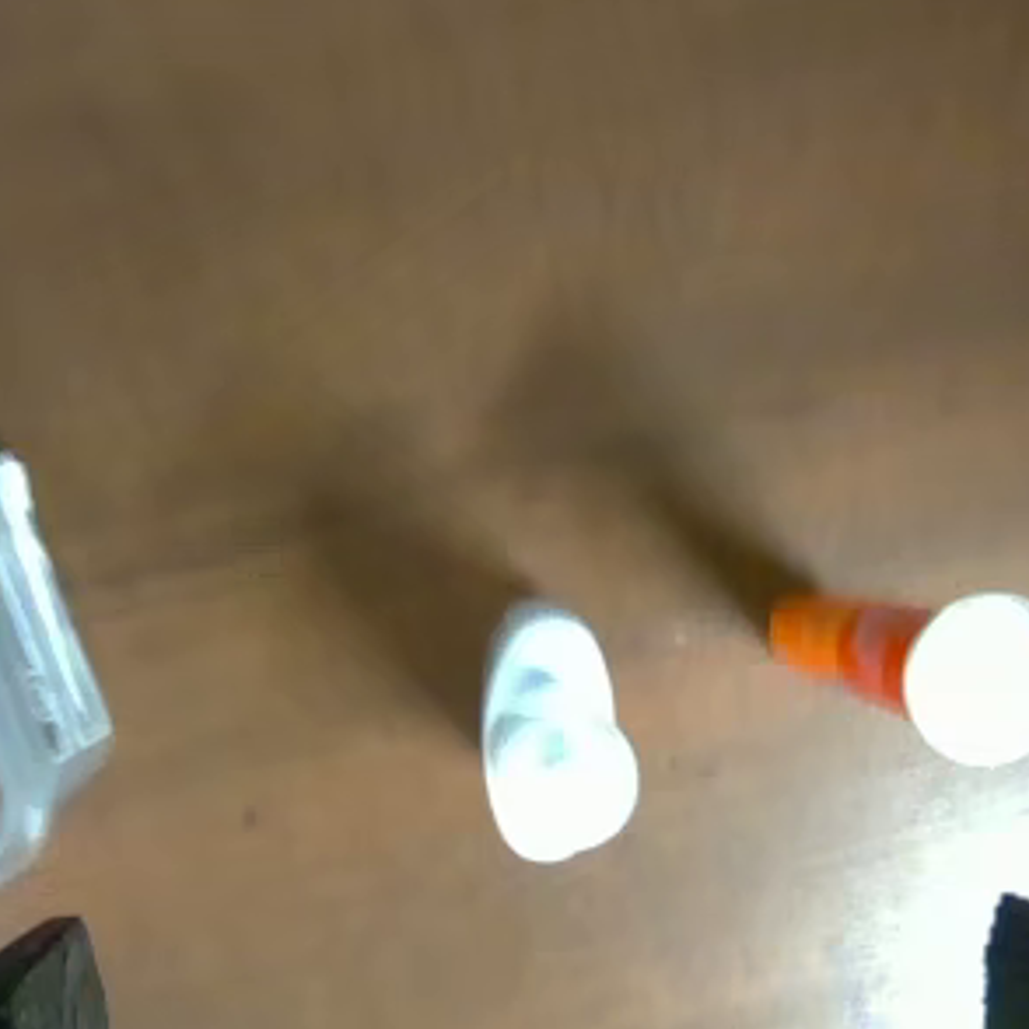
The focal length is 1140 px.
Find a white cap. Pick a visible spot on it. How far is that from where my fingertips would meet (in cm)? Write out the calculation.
Where the fingertips would meet: at (494, 980), depth ≈ 9.5 cm
White cap: at (985, 666), depth ≈ 24.1 cm
Ahead = object depth - fingertip depth = 24.1 - 9.5 = 14.6 cm
Right of the fingertips ≈ 10.4 cm
Down from the fingertips ≈ -1.3 cm
Straight-line distance = sqrt(ahead^2 + right^2 + down^2) = sqrt(14.6^2 + 10.4^2 + (-1.3)^2) = 18.0 cm
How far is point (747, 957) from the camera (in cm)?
38.2
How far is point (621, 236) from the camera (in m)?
0.376
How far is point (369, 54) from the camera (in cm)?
37.4
